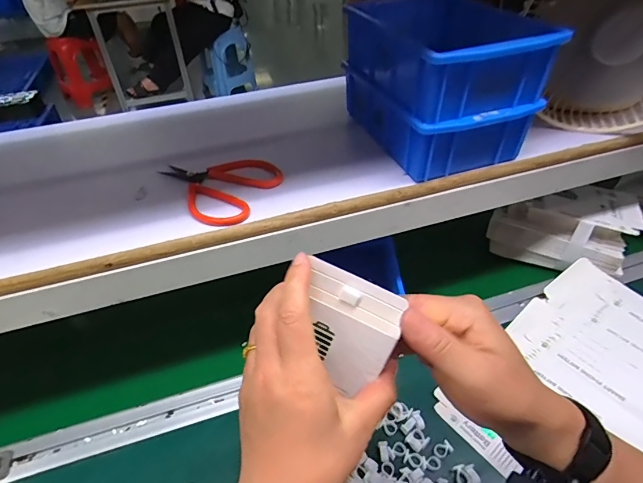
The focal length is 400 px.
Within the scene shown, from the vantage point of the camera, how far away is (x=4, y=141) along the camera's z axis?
496mm

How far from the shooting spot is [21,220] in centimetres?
38.5

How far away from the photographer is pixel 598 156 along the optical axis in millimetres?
449

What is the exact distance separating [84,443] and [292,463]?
34.4 cm

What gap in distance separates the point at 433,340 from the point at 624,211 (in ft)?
1.633

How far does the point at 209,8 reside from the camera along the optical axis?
2.428 meters

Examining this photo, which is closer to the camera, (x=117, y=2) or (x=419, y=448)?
(x=419, y=448)

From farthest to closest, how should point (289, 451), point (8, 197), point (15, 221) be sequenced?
point (8, 197), point (15, 221), point (289, 451)

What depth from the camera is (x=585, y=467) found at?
264 millimetres

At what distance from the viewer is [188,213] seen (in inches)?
14.48

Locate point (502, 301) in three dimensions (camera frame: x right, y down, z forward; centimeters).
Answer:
(26.0, 8.6, 58.2)

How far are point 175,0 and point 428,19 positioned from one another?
237.7 centimetres

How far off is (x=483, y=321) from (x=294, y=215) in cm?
18.5

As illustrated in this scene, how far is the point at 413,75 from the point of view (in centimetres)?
34.8

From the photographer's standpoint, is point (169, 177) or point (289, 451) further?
point (169, 177)

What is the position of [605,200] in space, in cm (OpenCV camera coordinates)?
(40.9, -5.9, 58.7)

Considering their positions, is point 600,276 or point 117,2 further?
point 117,2

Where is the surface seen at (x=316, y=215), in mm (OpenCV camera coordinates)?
(-4, -25, 374)

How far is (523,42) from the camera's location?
32.0cm

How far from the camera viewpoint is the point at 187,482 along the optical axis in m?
0.408

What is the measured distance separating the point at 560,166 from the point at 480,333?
28.0 cm

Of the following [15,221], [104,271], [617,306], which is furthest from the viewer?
[617,306]

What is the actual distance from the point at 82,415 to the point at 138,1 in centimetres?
249.7
